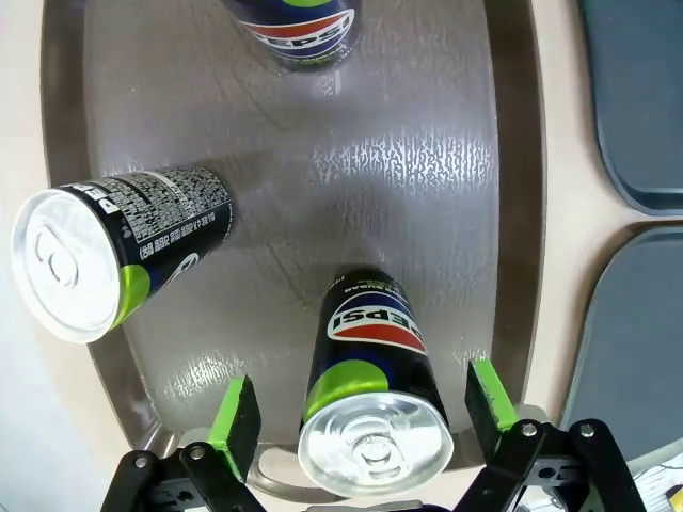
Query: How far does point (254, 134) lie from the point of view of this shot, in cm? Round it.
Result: It's 20 cm away.
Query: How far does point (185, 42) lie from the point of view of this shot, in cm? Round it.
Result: It's 18 cm away.
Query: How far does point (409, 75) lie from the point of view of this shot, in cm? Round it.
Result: It's 19 cm away.
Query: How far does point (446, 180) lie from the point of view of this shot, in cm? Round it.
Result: It's 21 cm away.
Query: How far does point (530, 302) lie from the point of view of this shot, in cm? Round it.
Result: It's 21 cm away.
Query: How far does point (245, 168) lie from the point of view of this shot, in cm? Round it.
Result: It's 20 cm away.
